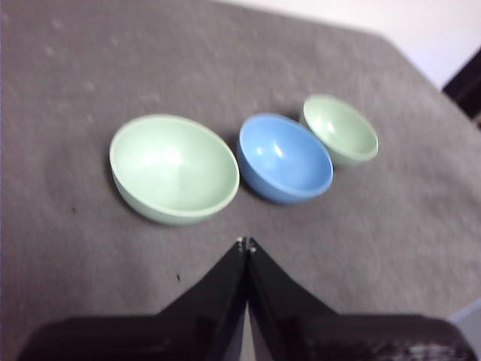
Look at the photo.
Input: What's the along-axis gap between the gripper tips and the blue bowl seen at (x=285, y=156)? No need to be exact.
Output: approximately 36 centimeters
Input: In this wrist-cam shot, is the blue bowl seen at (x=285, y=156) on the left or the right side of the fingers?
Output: right
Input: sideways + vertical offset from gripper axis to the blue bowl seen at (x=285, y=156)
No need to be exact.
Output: right 6 centimeters and down 7 centimeters
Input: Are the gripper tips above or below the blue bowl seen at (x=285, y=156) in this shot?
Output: below
